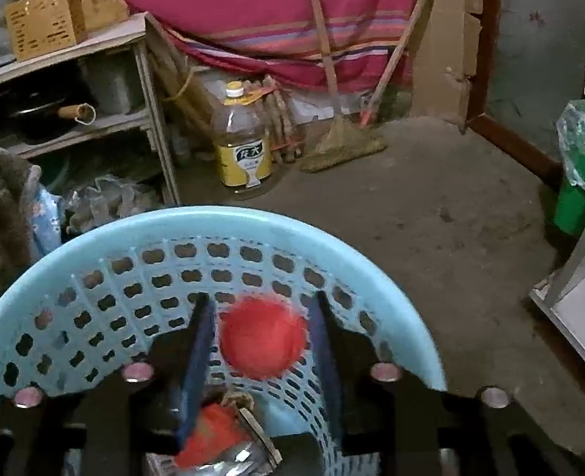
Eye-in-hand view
Relative to the camera, the light blue perforated basket located at (198, 219) sits at a depth of 0.244 m.
The segment joining the oil bottle located at (243, 146) and the red-and-silver wrapper located at (216, 450) has a length of 0.844 m.
The real-world distance between pixel (91, 474) and the broom located at (340, 140) is approximately 1.255 m.
